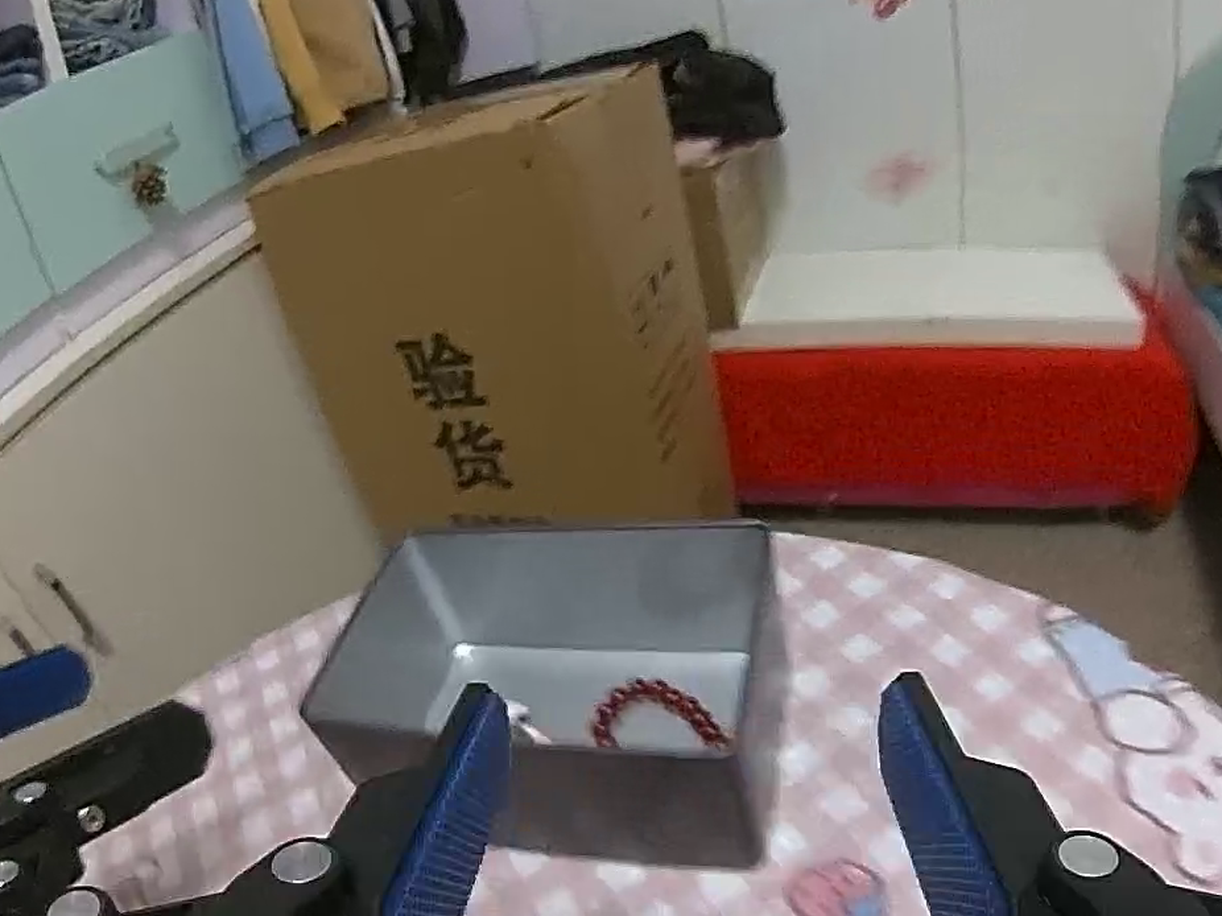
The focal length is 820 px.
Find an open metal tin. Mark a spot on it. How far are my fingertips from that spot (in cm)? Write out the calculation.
Where the fingertips would meet: pixel (690, 733), depth ≈ 12.9 cm
Open metal tin: pixel (566, 598), depth ≈ 31.1 cm
Forward = object depth − fingertip depth = 31.1 − 12.9 = 18.2 cm
Right of the fingertips ≈ -4.6 cm
Down from the fingertips ≈ -0.2 cm
Distance = √(forward² + right² + down²) = √(18.2² + (-4.6)² + (-0.2)²) = 18.8 cm
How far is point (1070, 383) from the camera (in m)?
1.14
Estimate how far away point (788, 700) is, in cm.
29.1
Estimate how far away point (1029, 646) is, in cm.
29.2
